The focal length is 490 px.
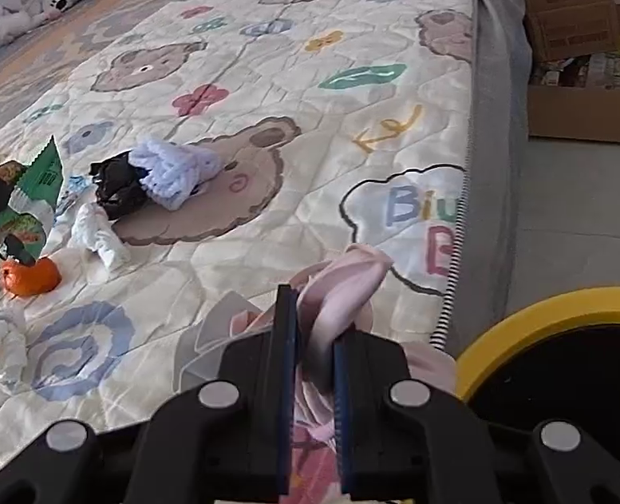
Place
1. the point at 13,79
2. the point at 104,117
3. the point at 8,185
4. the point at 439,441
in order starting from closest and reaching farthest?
the point at 439,441, the point at 8,185, the point at 104,117, the point at 13,79

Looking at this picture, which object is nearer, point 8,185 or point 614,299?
point 8,185

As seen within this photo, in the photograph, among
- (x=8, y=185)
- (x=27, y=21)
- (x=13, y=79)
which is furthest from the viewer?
(x=27, y=21)

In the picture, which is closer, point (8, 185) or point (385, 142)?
point (8, 185)

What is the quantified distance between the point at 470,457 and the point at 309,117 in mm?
502

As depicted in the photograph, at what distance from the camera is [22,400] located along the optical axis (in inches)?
12.48

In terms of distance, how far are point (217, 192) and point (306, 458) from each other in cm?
28.2

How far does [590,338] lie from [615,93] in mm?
1167

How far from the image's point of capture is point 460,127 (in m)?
0.457

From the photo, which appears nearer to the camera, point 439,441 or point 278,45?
point 439,441

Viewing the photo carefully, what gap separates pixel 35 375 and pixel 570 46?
57.93 inches

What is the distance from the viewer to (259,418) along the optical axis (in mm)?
81

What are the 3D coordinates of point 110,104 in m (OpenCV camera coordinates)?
(-0.332, -0.235, 0.736)

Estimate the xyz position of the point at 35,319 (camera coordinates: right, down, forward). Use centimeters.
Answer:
(-24.8, 7.0, 39.6)

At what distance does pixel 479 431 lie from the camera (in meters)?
0.074

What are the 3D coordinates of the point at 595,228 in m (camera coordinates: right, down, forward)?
(0.686, -0.035, 1.039)

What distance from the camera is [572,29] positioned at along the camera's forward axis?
1157mm

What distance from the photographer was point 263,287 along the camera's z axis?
0.363 meters

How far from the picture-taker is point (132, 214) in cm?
47.5

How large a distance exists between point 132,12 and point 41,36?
48.4cm

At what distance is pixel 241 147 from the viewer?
516 millimetres

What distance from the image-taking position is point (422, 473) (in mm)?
72

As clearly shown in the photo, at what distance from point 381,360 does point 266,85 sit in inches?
23.33
